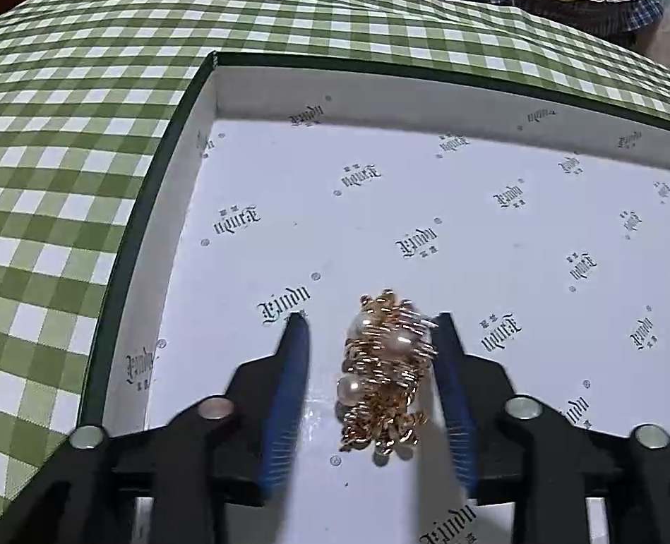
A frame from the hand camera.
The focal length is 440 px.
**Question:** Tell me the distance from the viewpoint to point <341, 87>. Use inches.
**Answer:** Approximately 7.7 inches

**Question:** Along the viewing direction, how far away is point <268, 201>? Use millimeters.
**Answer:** Approximately 173 millimeters

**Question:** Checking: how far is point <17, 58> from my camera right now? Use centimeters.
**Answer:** Approximately 23.3 centimeters

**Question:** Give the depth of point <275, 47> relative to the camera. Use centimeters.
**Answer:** Approximately 25.6 centimeters

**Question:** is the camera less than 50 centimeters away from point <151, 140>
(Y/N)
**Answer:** Y

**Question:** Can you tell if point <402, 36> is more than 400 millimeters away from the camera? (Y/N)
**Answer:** N

